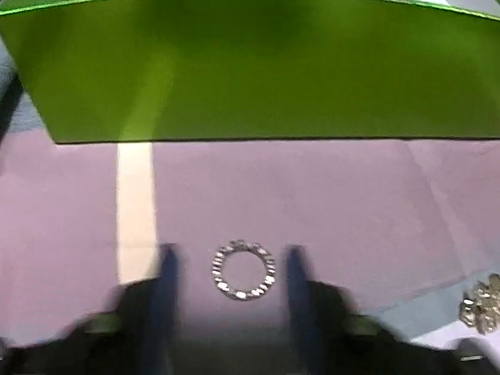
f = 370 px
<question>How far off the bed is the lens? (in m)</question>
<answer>0.123 meters</answer>
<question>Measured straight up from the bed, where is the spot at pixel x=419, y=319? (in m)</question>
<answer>0.000 meters</answer>
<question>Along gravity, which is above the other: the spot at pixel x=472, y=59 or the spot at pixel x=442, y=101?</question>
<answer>The spot at pixel x=472, y=59</answer>
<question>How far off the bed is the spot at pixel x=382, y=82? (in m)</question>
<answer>0.036 meters</answer>
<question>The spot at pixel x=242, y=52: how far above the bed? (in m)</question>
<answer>0.047 meters</answer>
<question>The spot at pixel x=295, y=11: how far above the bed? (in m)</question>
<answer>0.064 meters</answer>
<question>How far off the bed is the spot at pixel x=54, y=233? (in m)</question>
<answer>0.000 meters</answer>
